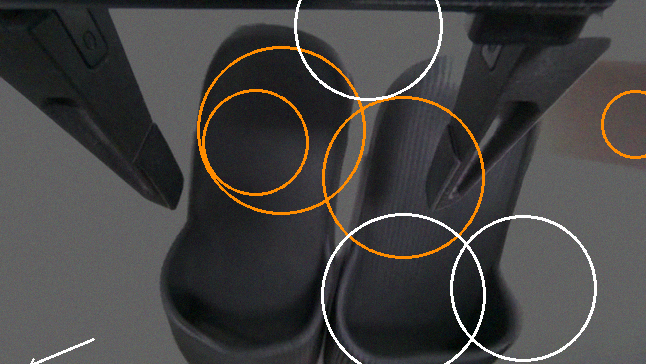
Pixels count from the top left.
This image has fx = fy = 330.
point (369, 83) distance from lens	27.4 cm
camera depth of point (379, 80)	27.3 cm
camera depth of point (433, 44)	26.3 cm
